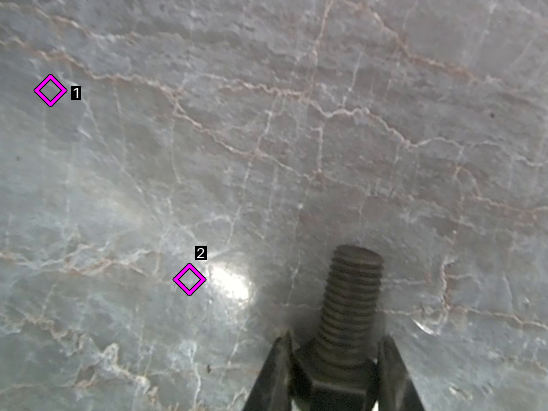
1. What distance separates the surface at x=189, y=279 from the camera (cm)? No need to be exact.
roughly 11 cm
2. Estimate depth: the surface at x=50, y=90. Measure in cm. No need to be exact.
roughly 10 cm
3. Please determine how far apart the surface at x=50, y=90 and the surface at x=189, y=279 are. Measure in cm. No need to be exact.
roughly 7 cm
